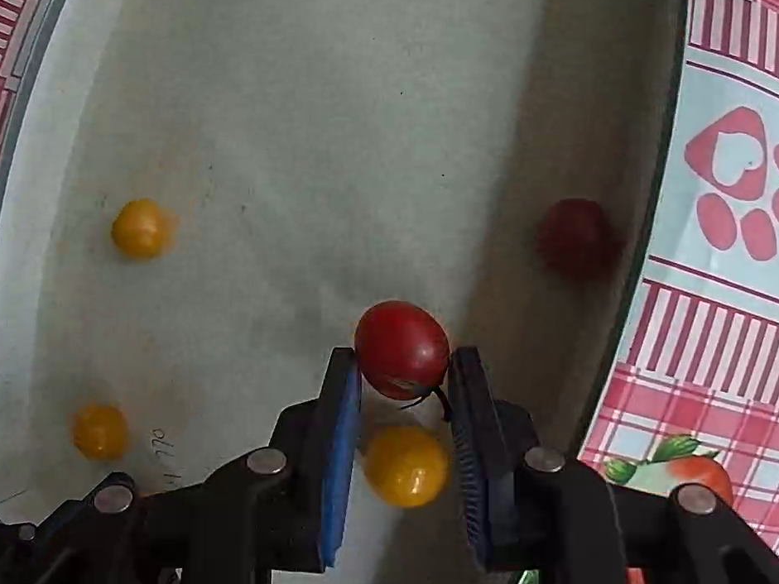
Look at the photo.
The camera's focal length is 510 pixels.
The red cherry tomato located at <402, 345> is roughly 2.2 cm across.
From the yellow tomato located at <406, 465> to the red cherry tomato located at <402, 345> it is 3.6 cm.
